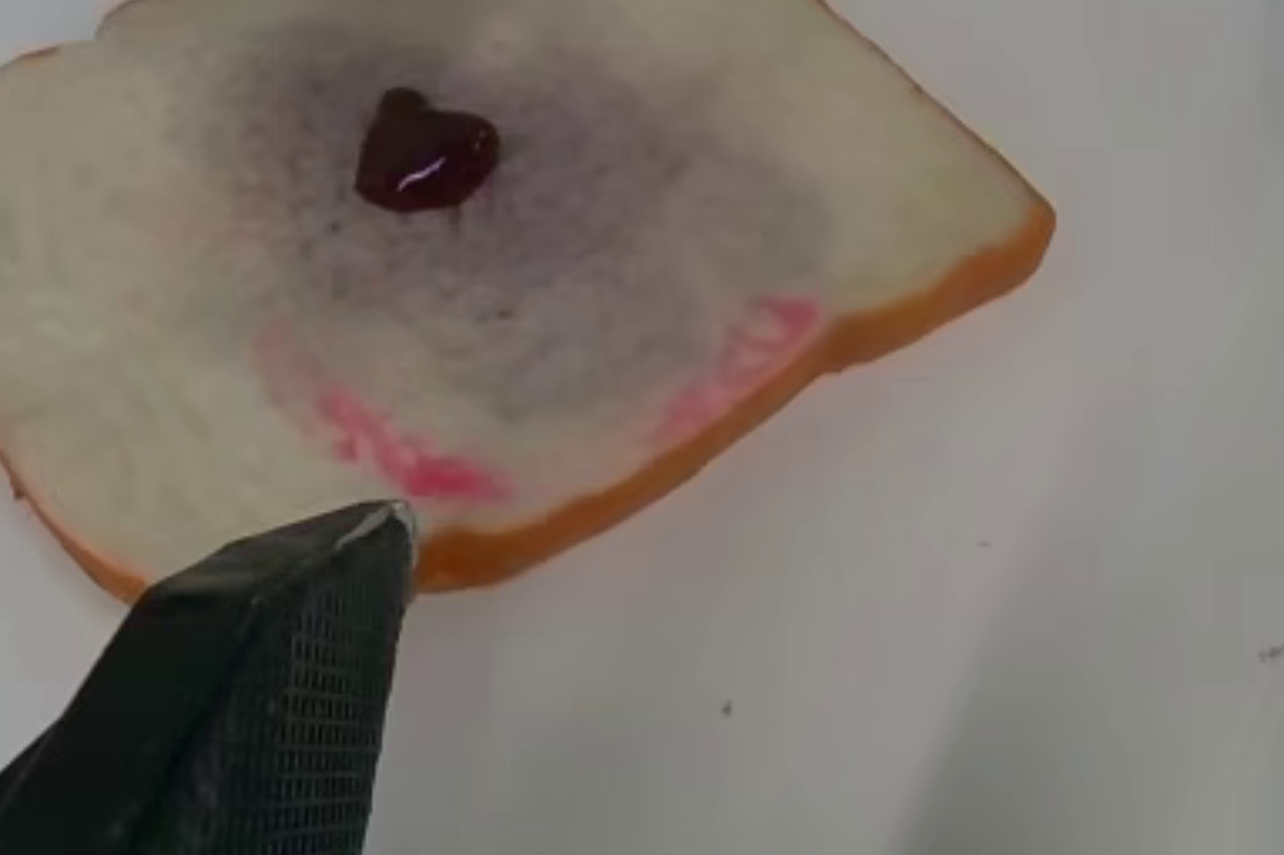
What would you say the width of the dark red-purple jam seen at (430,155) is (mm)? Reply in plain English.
To grasp the dark red-purple jam seen at (430,155), the gripper must open about 17 millimeters.
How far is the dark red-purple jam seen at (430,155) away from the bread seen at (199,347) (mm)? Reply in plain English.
The estimated distance from the bread seen at (199,347) to the dark red-purple jam seen at (430,155) is 40 millimeters.
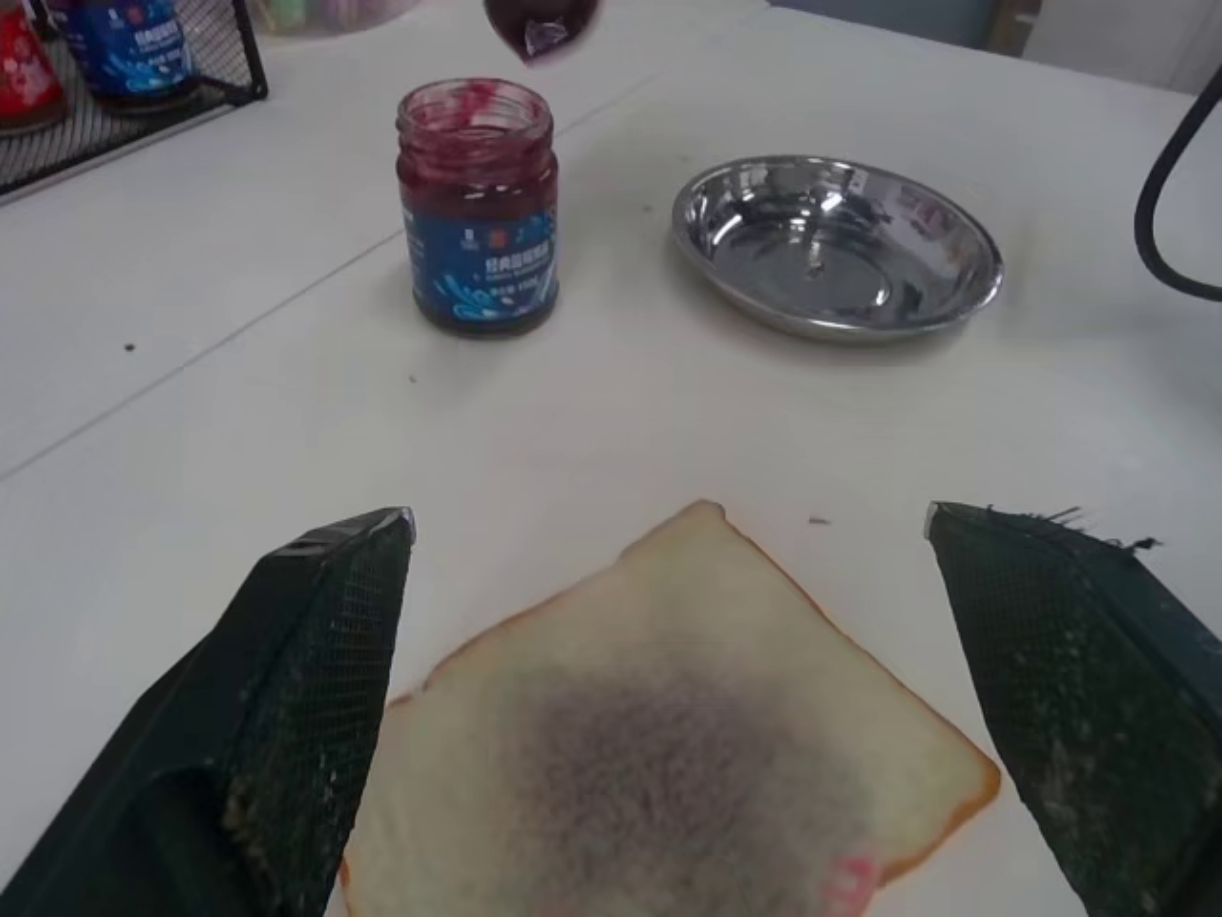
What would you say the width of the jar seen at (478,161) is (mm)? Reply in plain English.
To grasp the jar seen at (478,161), the gripper must open about 52 millimeters.
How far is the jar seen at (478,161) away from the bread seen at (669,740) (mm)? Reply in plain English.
The estimated distance from the bread seen at (669,740) to the jar seen at (478,161) is 185 millimeters.
